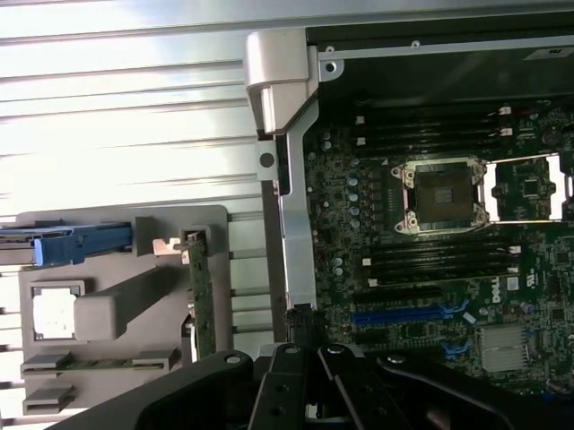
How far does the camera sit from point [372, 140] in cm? around 34.5 cm
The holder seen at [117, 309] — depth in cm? around 23.0 cm
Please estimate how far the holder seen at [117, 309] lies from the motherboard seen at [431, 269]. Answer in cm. around 28.4 cm
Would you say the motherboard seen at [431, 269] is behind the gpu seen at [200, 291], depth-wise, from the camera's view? yes
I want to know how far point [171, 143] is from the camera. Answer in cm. around 36.7 cm
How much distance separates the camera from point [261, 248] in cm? around 37.1 cm
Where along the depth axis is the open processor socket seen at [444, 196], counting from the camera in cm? around 35.0 cm
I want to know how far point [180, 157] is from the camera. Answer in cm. around 36.7 cm
